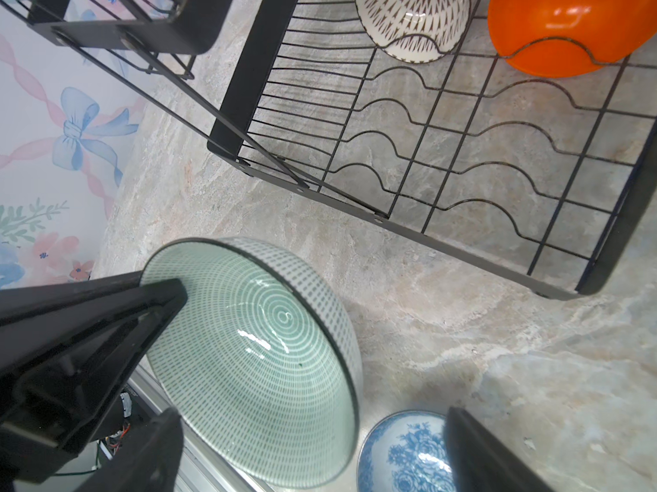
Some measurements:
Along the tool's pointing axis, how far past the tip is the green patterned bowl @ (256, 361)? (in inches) 2.4
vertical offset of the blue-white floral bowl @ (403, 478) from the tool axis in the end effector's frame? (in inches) down: 7.8
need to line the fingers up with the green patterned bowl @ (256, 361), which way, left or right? left
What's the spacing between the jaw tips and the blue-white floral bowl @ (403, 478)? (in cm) 23.3
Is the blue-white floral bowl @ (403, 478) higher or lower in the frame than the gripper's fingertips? lower
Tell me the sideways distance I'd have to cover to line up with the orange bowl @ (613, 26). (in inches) right: 8.9
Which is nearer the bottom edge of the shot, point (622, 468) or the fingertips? point (622, 468)
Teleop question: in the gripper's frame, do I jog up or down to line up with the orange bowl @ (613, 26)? up
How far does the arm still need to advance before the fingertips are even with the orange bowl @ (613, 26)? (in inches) 7.9
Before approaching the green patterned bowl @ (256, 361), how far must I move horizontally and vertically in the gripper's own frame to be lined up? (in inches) left: 1.2, then down: 1.4
